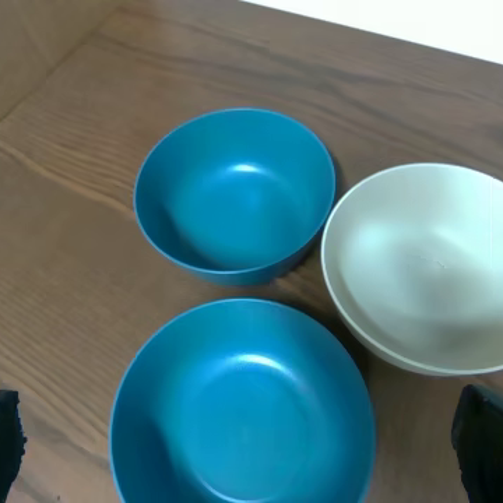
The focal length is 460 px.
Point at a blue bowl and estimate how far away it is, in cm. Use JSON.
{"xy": [242, 421], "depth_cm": 34.0}
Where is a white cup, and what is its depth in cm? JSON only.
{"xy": [446, 259], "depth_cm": 38.8}
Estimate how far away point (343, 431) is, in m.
0.31
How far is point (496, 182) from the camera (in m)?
0.34
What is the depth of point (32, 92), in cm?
56.7
